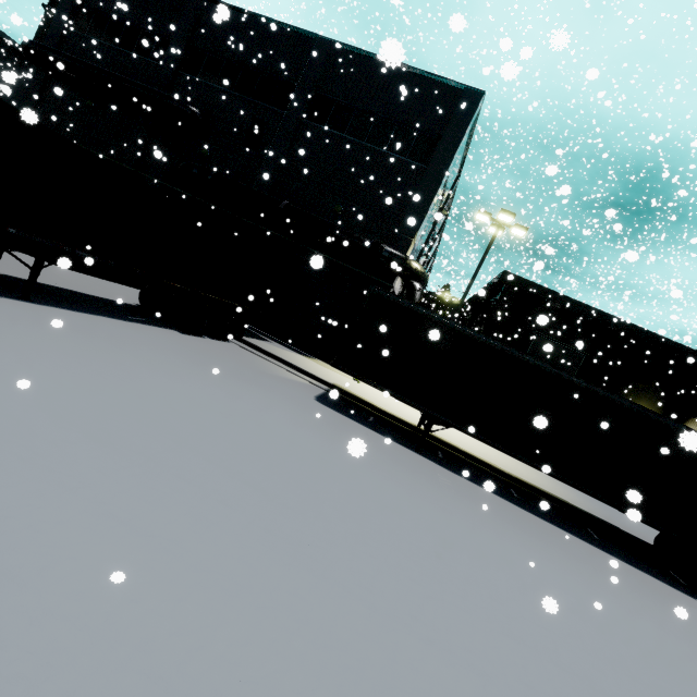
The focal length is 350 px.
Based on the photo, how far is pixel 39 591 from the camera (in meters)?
2.49

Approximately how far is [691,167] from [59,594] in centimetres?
1019

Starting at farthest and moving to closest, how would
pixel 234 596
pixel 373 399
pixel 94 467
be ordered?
pixel 373 399 > pixel 94 467 > pixel 234 596

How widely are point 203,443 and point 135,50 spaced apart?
83.9ft

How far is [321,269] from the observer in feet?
60.3

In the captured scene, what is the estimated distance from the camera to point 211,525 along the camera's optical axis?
3.86 metres

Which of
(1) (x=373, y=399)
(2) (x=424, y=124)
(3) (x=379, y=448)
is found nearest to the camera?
(3) (x=379, y=448)

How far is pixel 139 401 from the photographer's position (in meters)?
5.82

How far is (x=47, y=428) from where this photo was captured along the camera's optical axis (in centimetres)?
416

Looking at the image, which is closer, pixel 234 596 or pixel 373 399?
pixel 234 596

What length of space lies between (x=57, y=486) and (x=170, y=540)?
1244 mm

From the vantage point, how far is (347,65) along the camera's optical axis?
17781 mm

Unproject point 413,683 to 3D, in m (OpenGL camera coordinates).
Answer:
(0.58, -3.02, -3.14)

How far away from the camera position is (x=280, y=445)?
6621 mm

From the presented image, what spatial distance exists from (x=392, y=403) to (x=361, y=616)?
38.9 feet

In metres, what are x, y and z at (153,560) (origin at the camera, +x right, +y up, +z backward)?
(-1.76, -1.91, -3.14)

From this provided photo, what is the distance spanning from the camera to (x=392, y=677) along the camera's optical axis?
3107 mm

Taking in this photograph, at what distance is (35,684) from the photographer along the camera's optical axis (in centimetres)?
203

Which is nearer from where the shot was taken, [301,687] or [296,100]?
[301,687]

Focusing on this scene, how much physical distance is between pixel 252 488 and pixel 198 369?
4759 millimetres

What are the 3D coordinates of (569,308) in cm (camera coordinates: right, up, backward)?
(1563, 282, -2470)

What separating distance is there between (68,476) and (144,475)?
2.44 feet

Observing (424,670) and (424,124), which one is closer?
(424,670)
